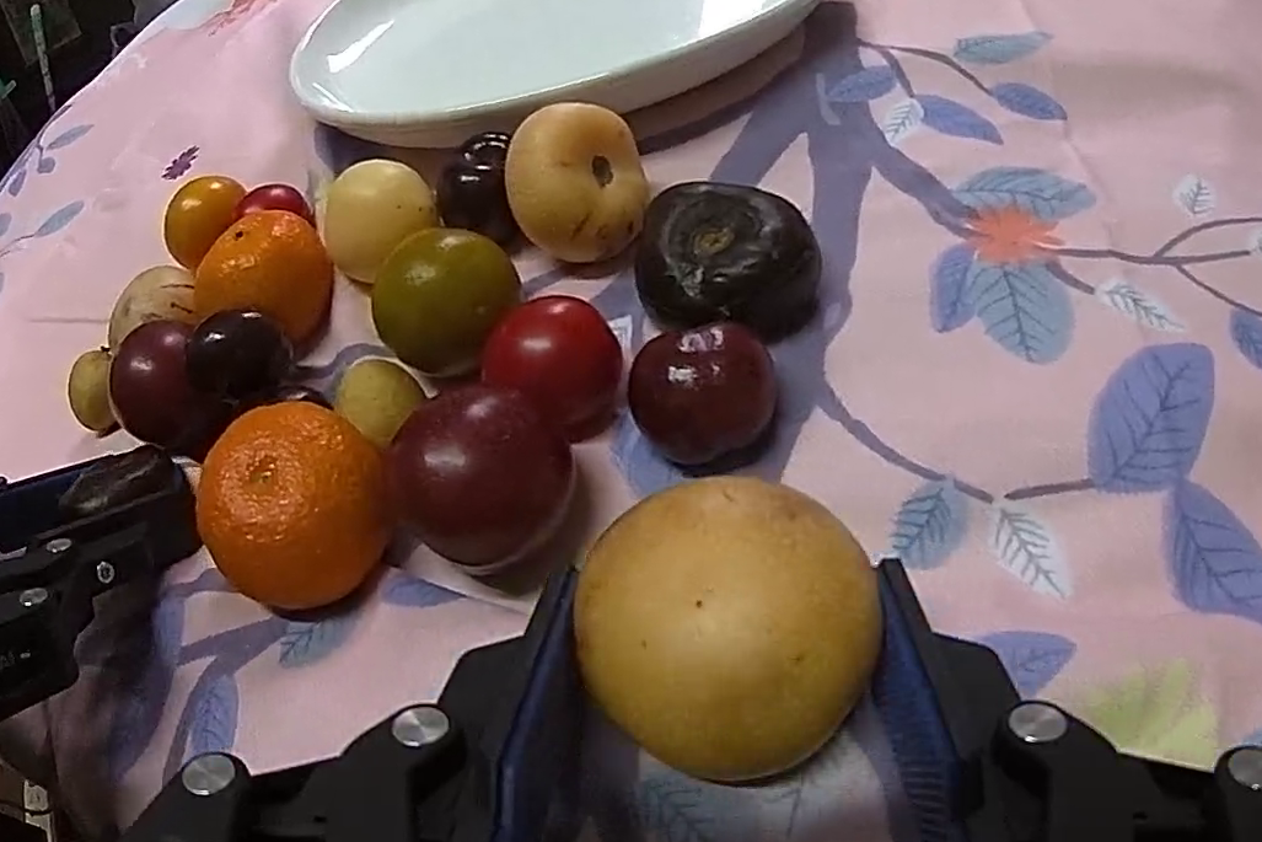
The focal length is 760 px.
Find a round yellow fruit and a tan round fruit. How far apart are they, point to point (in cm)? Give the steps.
Round yellow fruit: at (376, 205), depth ~ 19.9 cm
Tan round fruit: at (725, 621), depth ~ 9.4 cm
Difference across the image ~ 13.3 cm
Depth difference = 19.9 - 9.4 = 10.5 cm
Straight-line distance = sqrt(difference across the image**2 + depth difference**2) = sqrt(13.3**2 + 10.5**2) = 16.9 cm
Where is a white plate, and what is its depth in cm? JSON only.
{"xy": [622, 0], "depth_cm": 31.5}
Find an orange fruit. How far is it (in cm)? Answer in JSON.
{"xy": [295, 488], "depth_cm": 13.2}
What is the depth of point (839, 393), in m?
0.176
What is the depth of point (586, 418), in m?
0.173
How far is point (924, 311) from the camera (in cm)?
18.7
